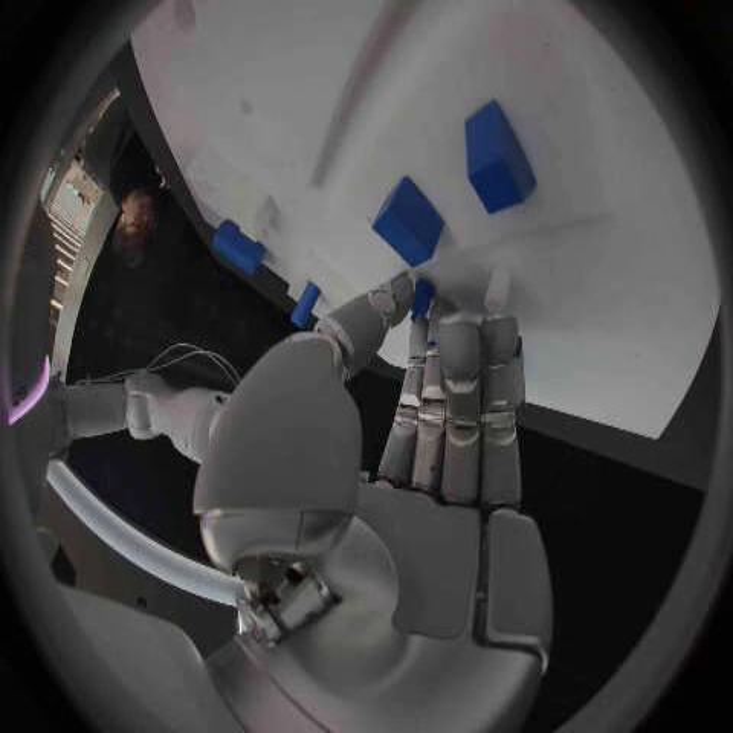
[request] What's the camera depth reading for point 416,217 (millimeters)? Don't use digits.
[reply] sixty-one millimetres
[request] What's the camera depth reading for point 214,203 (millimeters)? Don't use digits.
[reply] one hundred thirty-one millimetres
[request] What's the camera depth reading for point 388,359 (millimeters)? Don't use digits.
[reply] three hundred sixty-two millimetres
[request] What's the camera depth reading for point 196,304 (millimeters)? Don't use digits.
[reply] six hundred thirty-eight millimetres
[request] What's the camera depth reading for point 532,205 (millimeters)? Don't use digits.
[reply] forty-two millimetres
